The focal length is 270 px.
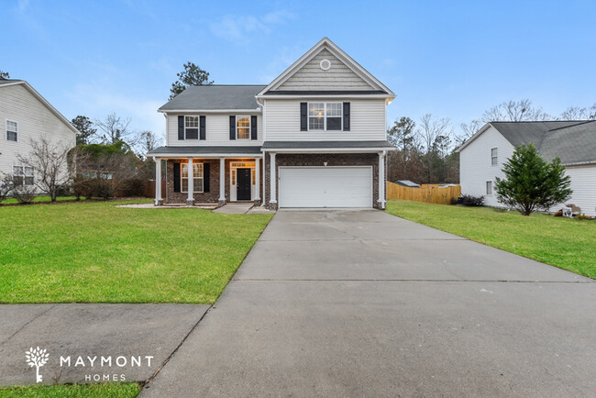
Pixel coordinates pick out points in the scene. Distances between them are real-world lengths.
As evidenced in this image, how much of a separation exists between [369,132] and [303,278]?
1177 cm

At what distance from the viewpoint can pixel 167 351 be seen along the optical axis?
220 cm

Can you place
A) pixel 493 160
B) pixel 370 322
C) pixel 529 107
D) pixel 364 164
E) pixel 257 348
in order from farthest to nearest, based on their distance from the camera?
pixel 529 107 → pixel 493 160 → pixel 364 164 → pixel 370 322 → pixel 257 348

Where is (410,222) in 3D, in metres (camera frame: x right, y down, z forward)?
(4.06, 0.85, 9.86)

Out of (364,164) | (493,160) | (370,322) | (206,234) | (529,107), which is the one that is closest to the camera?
(370,322)

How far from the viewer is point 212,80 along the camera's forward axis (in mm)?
39719

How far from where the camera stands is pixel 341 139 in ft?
46.4

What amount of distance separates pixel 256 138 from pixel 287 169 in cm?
364

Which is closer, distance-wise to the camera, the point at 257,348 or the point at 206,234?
the point at 257,348

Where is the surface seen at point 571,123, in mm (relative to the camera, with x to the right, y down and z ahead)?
(23047, -6370, 22953)

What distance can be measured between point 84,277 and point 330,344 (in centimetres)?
362

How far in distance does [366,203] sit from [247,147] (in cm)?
754

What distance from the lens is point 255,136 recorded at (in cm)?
1634

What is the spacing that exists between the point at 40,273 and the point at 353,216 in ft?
31.2

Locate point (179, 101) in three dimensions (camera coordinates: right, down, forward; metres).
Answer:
(-7.41, -6.09, 17.00)

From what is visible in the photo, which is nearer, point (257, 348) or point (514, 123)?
point (257, 348)

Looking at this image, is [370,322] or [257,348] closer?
[257,348]

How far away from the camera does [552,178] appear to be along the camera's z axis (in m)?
12.7

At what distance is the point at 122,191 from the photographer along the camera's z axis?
69.1 ft

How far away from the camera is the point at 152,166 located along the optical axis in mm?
33500

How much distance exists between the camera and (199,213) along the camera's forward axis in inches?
451

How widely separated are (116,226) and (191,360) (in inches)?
285

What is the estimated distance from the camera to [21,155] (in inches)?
750
